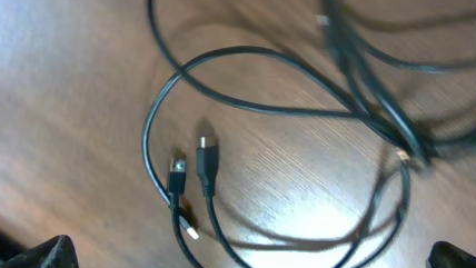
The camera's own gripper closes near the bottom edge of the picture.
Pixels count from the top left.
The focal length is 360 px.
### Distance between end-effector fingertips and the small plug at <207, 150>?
About 21.8 cm.

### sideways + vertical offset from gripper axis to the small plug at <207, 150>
Left by 4.2 cm, then down by 7.2 cm.

